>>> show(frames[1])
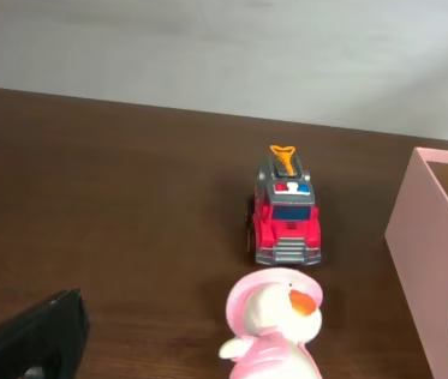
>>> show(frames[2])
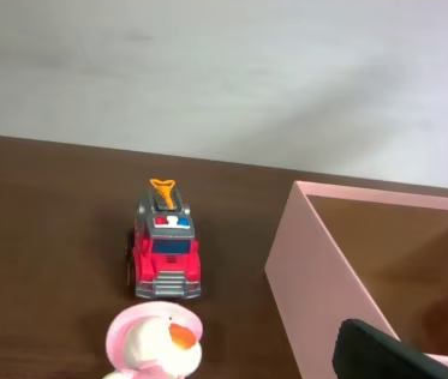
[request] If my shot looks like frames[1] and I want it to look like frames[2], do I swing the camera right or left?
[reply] right
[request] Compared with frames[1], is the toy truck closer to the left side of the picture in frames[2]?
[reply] yes
